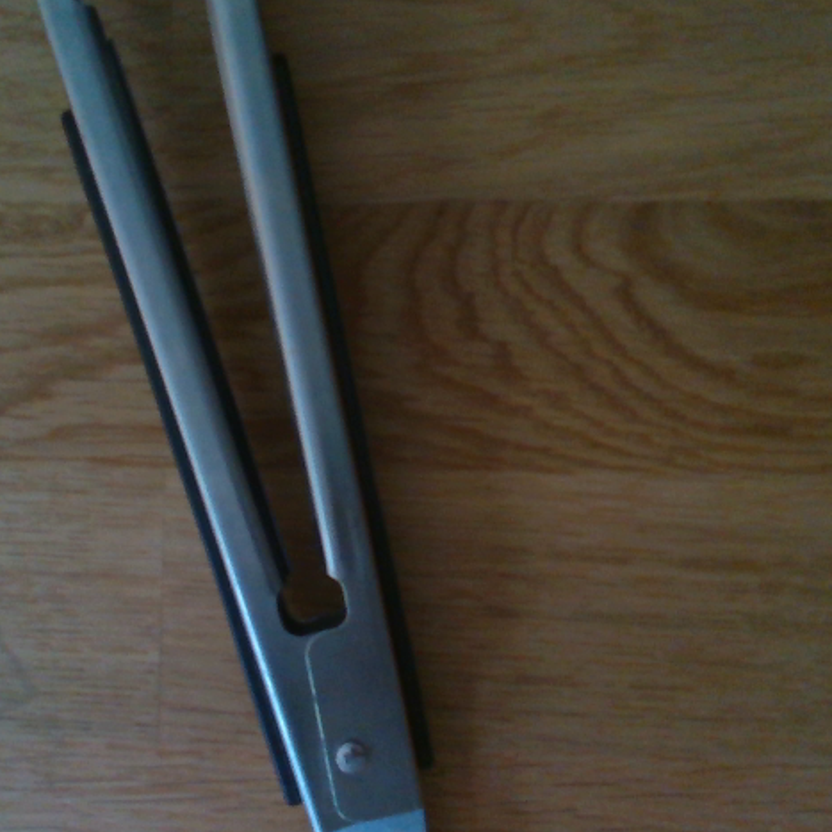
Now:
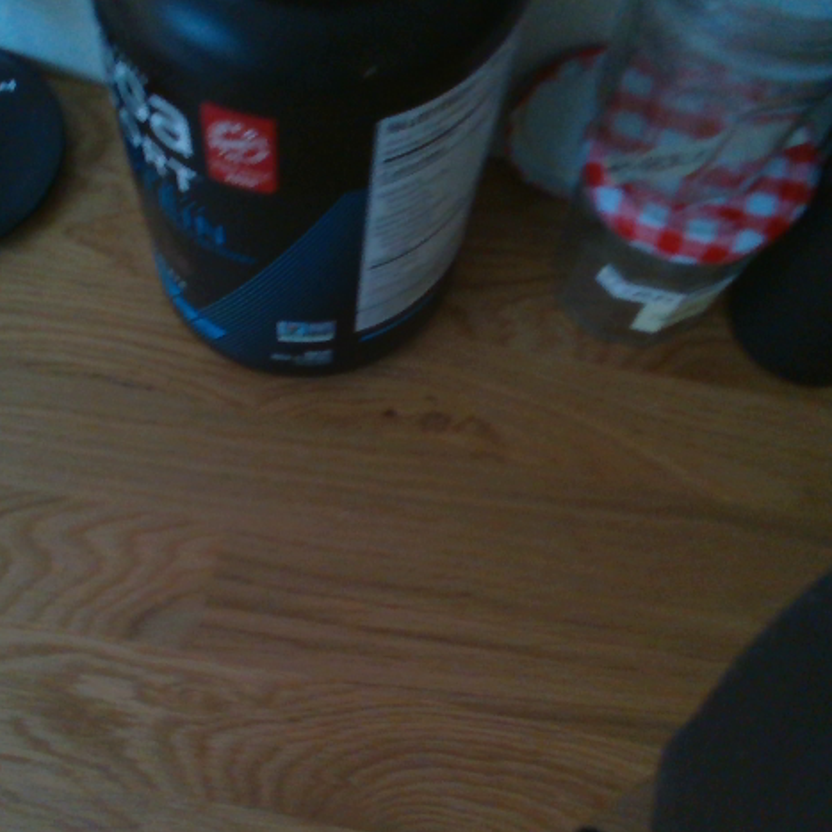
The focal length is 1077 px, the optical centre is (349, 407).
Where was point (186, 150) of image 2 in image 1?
out of view
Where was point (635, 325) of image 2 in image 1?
out of view
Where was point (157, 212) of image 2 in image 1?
out of view
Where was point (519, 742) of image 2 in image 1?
out of view
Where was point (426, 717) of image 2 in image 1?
out of view
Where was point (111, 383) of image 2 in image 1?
out of view
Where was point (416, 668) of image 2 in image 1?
out of view
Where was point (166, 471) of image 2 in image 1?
out of view
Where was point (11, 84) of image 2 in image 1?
out of view
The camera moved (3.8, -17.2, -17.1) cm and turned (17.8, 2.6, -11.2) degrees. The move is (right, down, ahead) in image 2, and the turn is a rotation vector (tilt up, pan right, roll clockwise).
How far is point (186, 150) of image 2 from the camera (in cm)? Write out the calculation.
Same point in image 1: out of view, so can't triangulate
Depth by eye ≈ 30.6 cm
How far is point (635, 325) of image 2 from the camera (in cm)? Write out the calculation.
Same point in image 1: out of view, so can't triangulate
Depth by eye ≈ 44.6 cm
